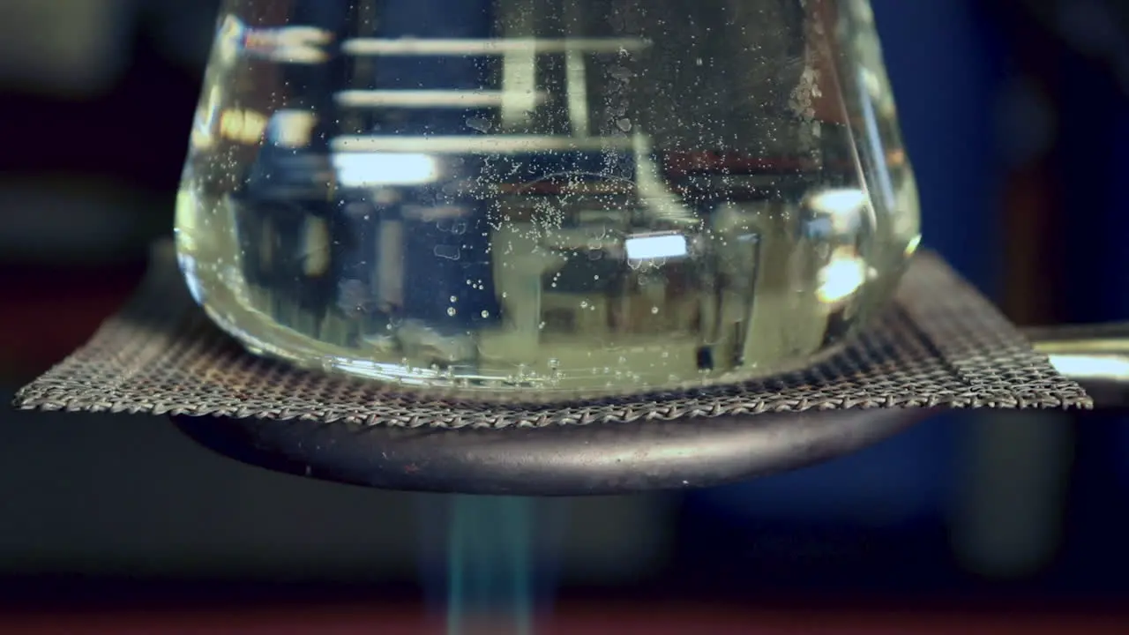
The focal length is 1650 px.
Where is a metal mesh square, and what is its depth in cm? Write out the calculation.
Pixel: (237, 380)
Edge pixels: (24, 388), (1067, 380)
Size in pixels = sqrt((1067 - 24)^2 + (388 - 380)^2) = 1043 px
True size ≈ 12.2 cm
Depth = focal length * true size / size in pixels = 1650 * 12.2 / 1043 = 19.3 cm
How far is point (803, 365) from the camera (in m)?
0.199
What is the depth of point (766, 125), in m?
0.189
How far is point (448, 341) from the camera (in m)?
0.184
